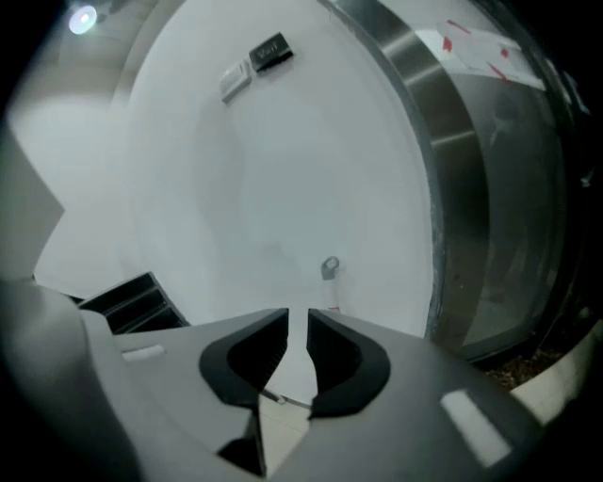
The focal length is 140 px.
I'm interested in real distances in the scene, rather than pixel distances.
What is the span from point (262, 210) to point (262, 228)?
35 mm

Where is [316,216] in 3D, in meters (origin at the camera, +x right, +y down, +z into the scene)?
(0.022, -0.037, 0.225)

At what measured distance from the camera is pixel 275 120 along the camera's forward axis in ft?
0.656

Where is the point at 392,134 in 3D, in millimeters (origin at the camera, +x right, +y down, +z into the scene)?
(122, -143, 147)

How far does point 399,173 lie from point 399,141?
4.5cm

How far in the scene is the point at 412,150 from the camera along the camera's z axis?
14.3 centimetres

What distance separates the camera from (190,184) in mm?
327

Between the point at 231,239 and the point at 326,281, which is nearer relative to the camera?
the point at 326,281

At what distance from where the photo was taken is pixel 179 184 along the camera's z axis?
347 mm

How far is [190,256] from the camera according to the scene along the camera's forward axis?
1.382 ft

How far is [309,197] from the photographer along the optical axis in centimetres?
21.9

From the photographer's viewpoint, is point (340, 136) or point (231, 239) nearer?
point (340, 136)

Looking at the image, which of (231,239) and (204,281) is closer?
(231,239)

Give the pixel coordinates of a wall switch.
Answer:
(235, 80)

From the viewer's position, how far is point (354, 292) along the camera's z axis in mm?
234

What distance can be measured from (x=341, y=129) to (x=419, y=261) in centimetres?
22.8

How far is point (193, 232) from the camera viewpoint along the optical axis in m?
0.376

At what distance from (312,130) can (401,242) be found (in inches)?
8.49
